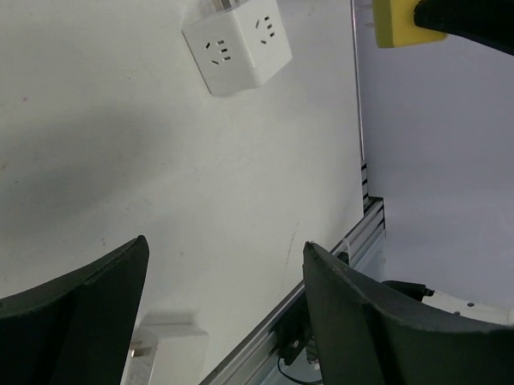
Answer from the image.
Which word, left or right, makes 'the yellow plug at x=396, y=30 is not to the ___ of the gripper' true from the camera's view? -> left
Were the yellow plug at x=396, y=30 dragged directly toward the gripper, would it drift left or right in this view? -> left
